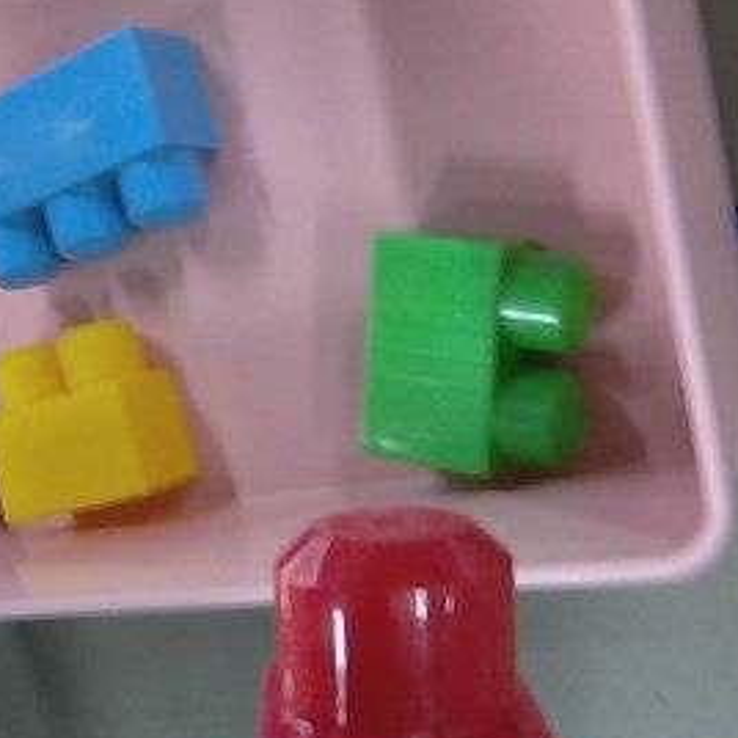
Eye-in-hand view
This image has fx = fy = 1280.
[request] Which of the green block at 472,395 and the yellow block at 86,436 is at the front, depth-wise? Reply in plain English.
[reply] Between the yellow block at 86,436 and the green block at 472,395, the nearer to the camera turns out to be the green block.
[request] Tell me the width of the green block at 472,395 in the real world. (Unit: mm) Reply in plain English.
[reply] Measured across, the green block at 472,395 comes to 53 millimetres.
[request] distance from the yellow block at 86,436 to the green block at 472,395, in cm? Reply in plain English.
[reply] Measured point to point, the yellow block at 86,436 and the green block at 472,395 are 13.3 centimetres apart.
